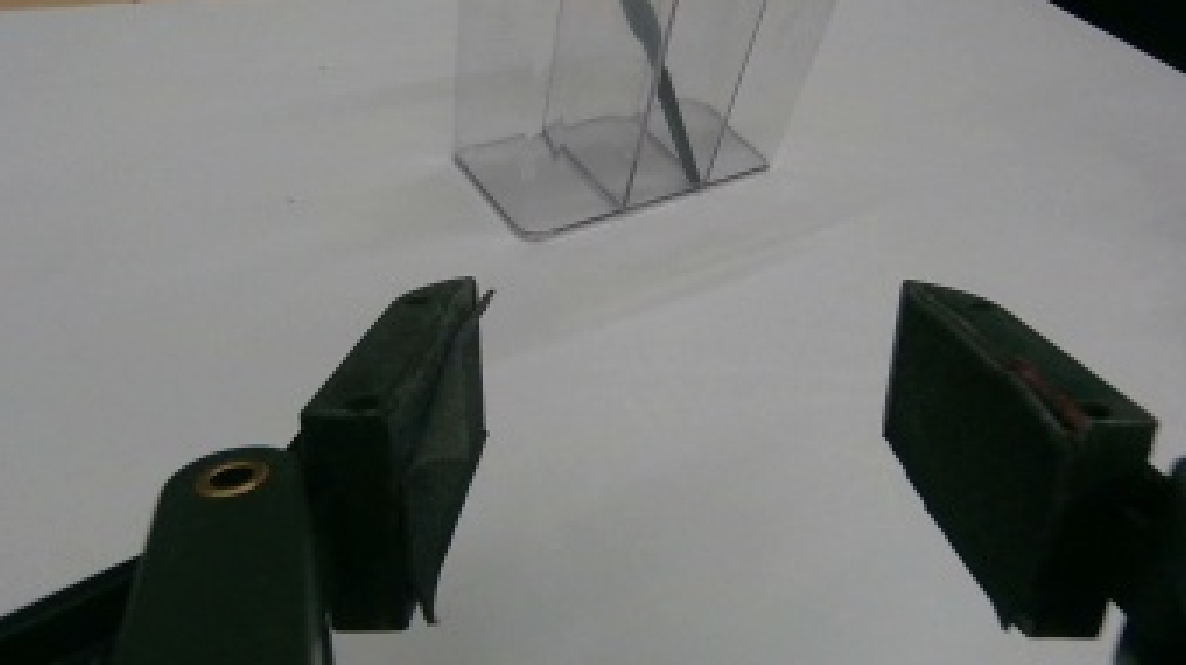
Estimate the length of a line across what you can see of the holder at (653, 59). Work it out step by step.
Actual size ≈ 13.0 cm
Edge pixels: (460, 59), (809, 59)
Apparent size = 809 - 460 = 349 px
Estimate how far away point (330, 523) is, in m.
0.071
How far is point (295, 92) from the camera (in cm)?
30.5
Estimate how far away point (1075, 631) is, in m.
0.073
